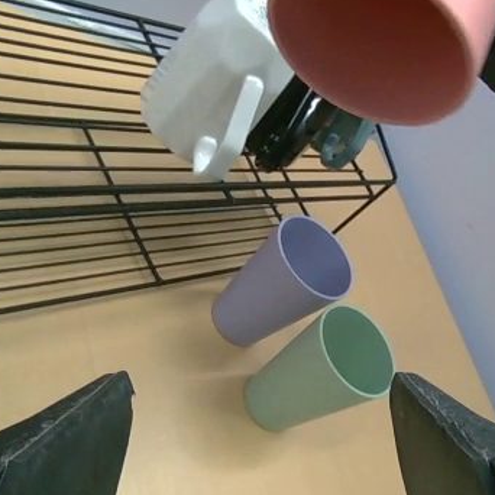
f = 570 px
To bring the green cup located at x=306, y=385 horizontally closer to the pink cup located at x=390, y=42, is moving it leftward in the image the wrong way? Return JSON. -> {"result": "yes"}
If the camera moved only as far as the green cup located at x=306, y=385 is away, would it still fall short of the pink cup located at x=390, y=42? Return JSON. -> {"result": "no"}
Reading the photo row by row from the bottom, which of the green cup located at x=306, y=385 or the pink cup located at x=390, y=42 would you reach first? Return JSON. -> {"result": "the green cup"}
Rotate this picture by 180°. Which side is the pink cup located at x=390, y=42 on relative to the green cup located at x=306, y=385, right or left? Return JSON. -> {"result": "left"}
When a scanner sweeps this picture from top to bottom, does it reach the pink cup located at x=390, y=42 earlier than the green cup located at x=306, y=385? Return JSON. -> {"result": "yes"}
